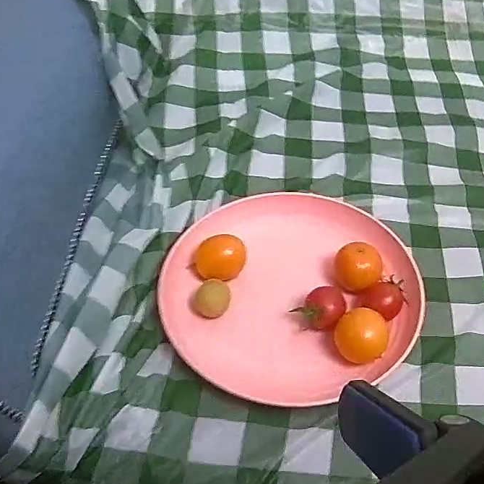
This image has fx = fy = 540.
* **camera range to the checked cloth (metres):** 0.581
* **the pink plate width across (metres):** 0.198
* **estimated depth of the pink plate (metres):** 0.374
